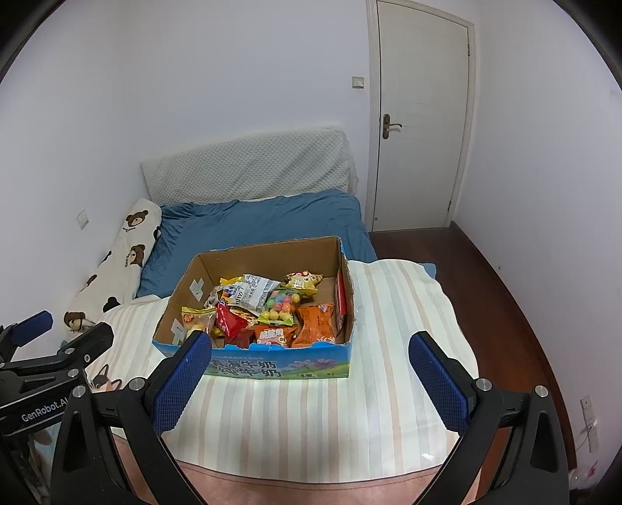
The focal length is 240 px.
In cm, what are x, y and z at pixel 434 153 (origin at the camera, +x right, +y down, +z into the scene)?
(101.2, -86.6, 158.5)

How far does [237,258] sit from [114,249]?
114.9 centimetres

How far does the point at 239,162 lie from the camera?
5.116ft

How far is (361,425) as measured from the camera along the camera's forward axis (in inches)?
11.74

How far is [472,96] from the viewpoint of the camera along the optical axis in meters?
1.158

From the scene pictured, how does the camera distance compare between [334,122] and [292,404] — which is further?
[334,122]

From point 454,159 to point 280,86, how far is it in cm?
147.2

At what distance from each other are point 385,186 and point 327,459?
1898mm

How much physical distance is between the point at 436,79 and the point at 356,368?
1876 mm

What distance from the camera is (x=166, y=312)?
0.422m

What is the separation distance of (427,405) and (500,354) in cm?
123.3

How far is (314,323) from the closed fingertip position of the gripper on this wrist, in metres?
0.343

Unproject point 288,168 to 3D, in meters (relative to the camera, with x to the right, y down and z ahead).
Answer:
(-0.138, -0.667, 1.617)

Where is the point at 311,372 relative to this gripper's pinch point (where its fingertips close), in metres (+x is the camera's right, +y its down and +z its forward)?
(0.006, 0.139, 0.225)

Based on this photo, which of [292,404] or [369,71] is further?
[369,71]

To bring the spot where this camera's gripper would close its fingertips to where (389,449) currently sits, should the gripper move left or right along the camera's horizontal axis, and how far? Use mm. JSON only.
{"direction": "right", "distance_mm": 120}

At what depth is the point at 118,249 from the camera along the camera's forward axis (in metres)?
1.114

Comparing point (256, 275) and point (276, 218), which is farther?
point (276, 218)

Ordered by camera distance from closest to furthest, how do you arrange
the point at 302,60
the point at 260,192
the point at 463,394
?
the point at 463,394
the point at 302,60
the point at 260,192

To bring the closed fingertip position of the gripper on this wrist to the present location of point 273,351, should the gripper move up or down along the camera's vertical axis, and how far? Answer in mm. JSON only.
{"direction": "down", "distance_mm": 85}

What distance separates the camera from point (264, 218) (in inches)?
58.64

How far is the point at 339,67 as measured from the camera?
1.201m

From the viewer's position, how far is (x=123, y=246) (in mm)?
1132

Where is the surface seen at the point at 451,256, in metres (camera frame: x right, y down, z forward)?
(1.153, -0.044, 1.695)

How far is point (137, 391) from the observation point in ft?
0.199

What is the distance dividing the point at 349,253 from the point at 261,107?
115.0 centimetres

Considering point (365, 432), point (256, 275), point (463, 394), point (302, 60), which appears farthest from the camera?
point (302, 60)
